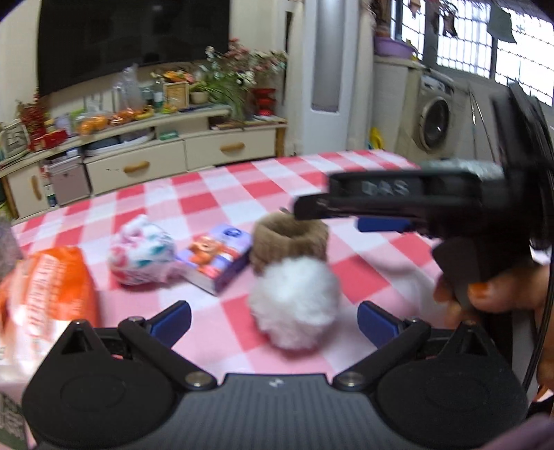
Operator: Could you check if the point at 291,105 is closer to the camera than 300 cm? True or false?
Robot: true
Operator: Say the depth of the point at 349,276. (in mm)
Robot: 243 mm
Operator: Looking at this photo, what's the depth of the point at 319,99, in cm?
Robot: 122.9 cm
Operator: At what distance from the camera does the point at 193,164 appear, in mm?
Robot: 1221 mm
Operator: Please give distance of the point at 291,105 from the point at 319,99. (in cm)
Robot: 16.1 cm
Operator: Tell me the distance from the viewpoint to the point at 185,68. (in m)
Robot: 1.135 m
